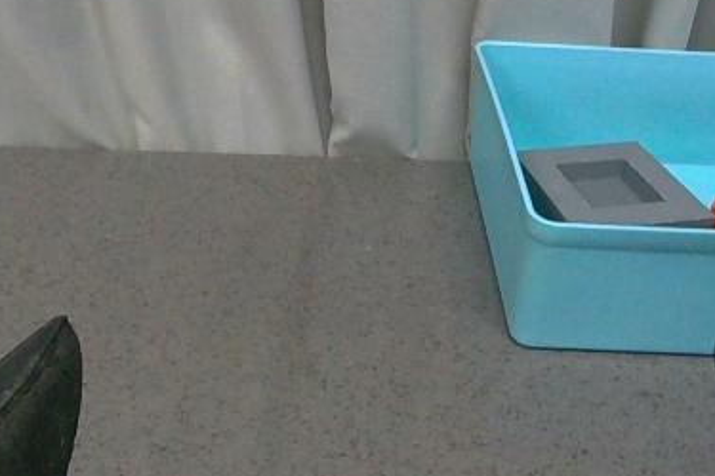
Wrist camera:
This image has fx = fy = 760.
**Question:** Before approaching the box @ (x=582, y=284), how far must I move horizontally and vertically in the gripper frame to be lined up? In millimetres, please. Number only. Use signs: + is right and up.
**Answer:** [138, -189]

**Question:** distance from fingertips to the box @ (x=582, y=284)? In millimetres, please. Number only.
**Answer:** 353

